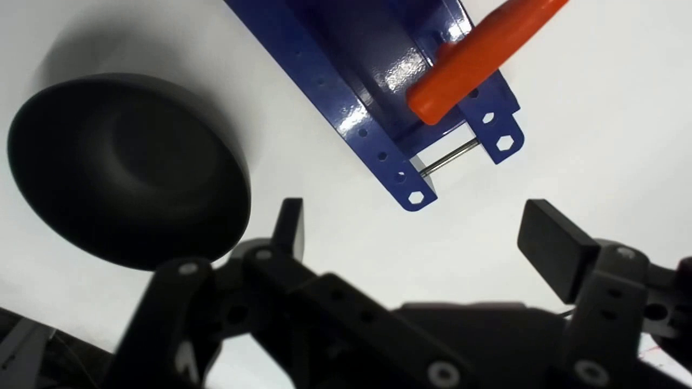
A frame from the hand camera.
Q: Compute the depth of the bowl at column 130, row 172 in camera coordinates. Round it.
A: The camera depth at the bowl at column 130, row 172 is 16 inches.
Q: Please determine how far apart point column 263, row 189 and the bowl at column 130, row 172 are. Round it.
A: From point column 263, row 189 to the bowl at column 130, row 172 it is 5 inches.
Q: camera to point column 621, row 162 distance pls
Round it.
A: Along the camera's viewing axis, point column 621, row 162 is 16 inches out.
